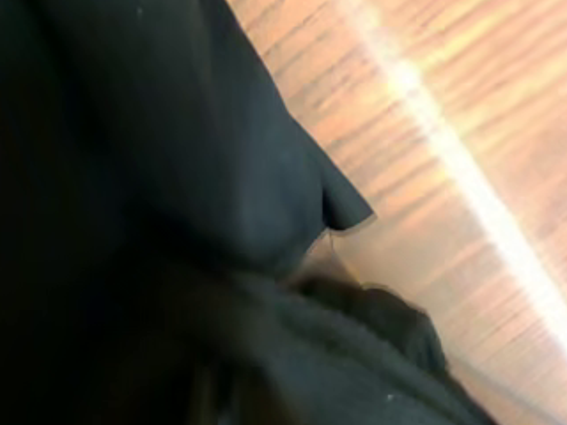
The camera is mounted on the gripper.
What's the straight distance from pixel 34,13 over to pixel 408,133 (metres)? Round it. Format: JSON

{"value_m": 0.12}

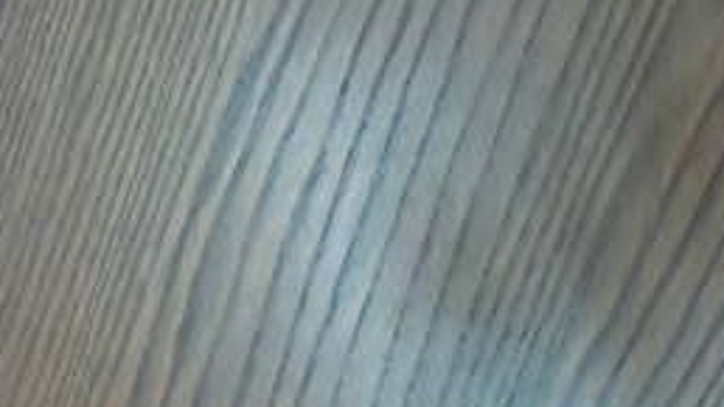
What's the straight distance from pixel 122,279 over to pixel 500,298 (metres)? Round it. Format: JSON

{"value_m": 0.12}

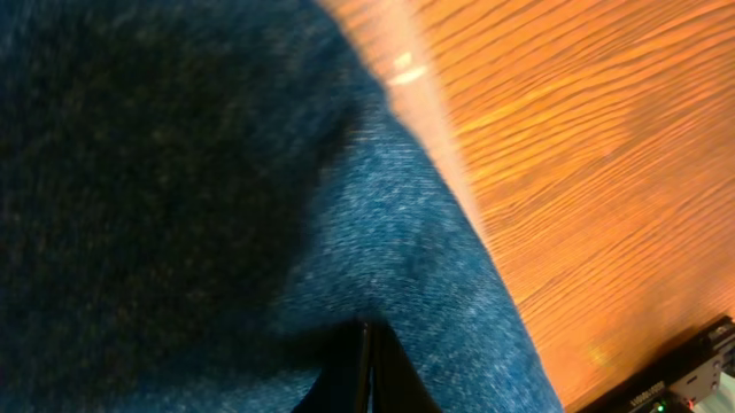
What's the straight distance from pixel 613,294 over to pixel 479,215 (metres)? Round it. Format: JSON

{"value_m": 0.20}

